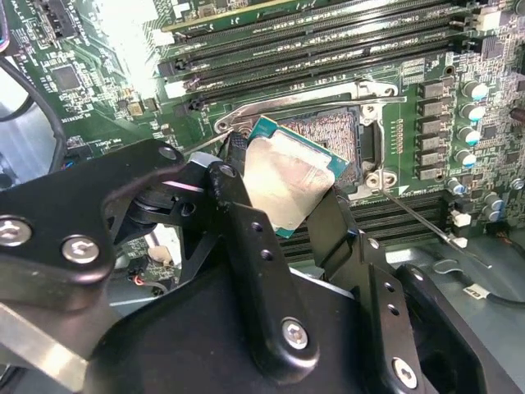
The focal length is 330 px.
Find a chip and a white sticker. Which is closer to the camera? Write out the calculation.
Chip: pixel (64, 75), depth ≈ 17.1 cm
White sticker: pixel (477, 291), depth ≈ 20.1 cm
Comparison: 17.1 < 20.1
Closer: chip
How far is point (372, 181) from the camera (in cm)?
20.1
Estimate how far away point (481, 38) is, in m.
0.147
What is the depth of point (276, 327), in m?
0.061
